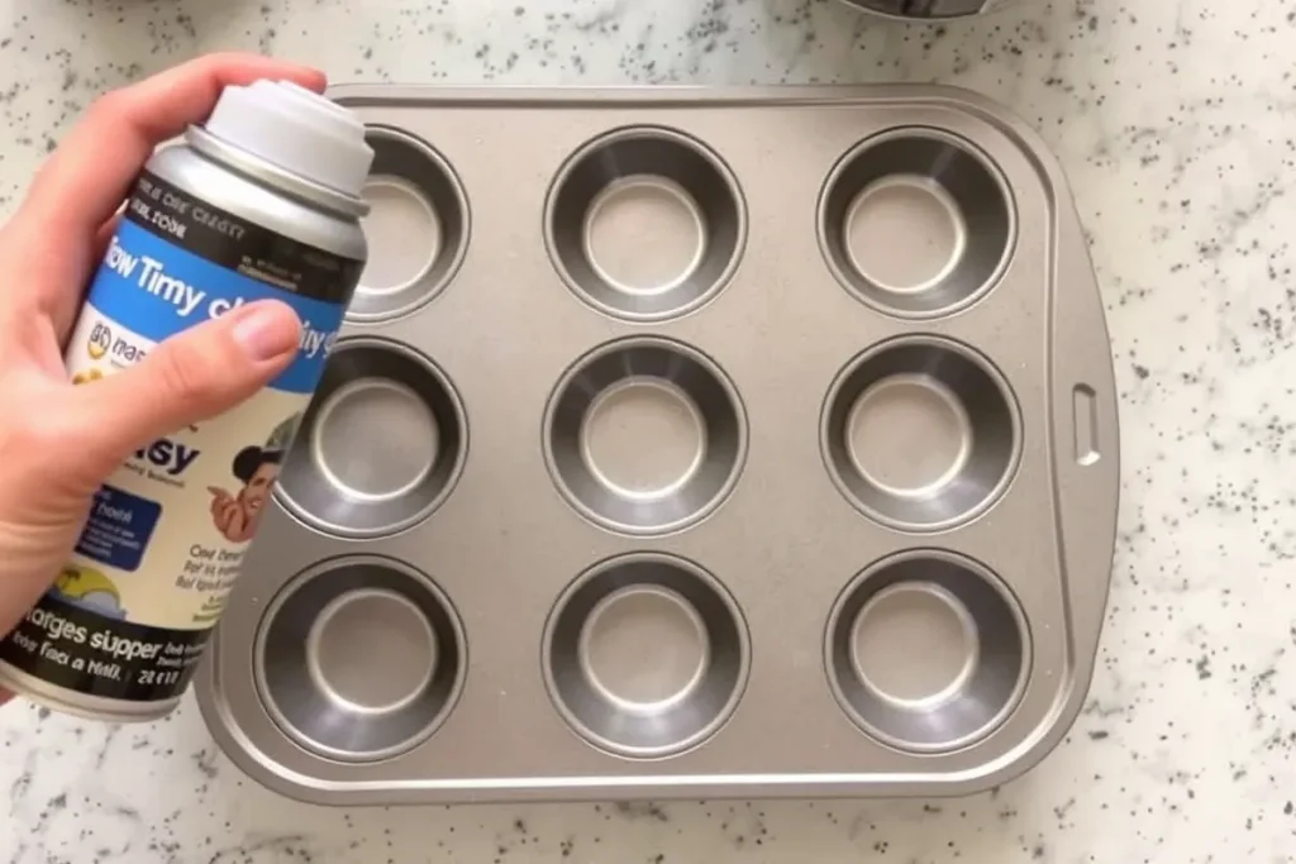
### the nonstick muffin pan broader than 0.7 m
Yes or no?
no

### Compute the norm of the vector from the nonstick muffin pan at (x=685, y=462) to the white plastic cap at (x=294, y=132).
0.239 m

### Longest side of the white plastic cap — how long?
0.043 m

